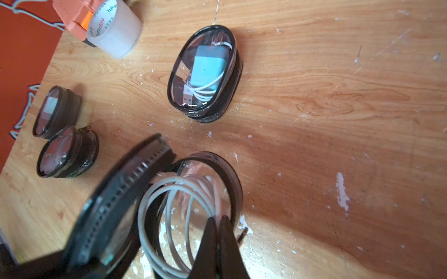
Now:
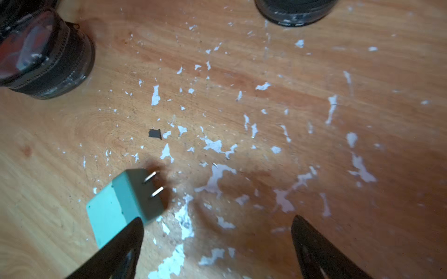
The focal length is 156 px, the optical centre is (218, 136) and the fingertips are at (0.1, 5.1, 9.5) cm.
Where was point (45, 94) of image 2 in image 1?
[72, 175]
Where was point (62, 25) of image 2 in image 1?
[77, 136]
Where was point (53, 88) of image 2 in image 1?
[76, 172]
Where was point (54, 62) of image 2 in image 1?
[73, 159]
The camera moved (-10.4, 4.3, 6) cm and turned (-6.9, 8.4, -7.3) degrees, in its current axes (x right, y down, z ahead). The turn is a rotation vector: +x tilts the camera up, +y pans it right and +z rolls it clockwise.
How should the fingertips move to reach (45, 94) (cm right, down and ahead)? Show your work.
In image 1: (72, 175)
Lens distortion: small, but non-square pixels can throw off triangulation
Depth ≈ 17.7 cm
Right of the camera ≈ -19.6 cm
Down from the camera ≈ -4.4 cm
Offset = (right, down, depth) - fingertips = (-19.6, -4.4, 17.7) - (0.1, 5.1, 9.5) = (-19.7, -9.5, 8.2) cm
Would the fingertips close on that exact spot? no
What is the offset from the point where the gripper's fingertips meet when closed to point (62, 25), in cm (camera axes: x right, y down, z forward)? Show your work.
In image 1: (77, 136)
Lens distortion: small, but non-square pixels can throw off triangulation
Depth ≈ 15.5 cm
Right of the camera ≈ -15.5 cm
Down from the camera ≈ -10.2 cm
Offset = (right, down, depth) - fingertips = (-15.5, -10.2, 15.5) - (0.1, 5.1, 9.5) = (-15.6, -15.3, 6.0) cm
Would the fingertips close on that exact spot? no
